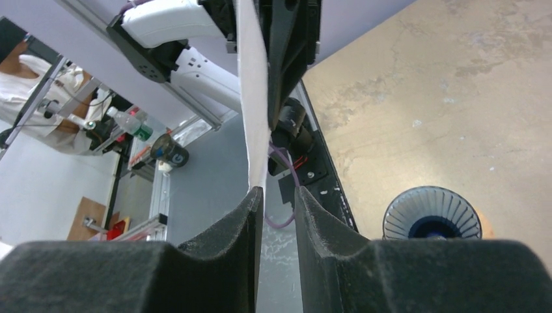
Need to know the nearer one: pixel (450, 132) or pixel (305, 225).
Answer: pixel (305, 225)
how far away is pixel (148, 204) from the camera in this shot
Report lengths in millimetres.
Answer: 2382
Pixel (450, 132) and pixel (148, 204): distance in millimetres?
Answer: 2398
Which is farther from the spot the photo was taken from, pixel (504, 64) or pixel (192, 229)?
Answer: pixel (192, 229)
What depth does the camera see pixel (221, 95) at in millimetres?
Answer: 519
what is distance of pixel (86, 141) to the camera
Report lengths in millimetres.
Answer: 1525
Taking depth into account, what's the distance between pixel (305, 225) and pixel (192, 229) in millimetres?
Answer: 700
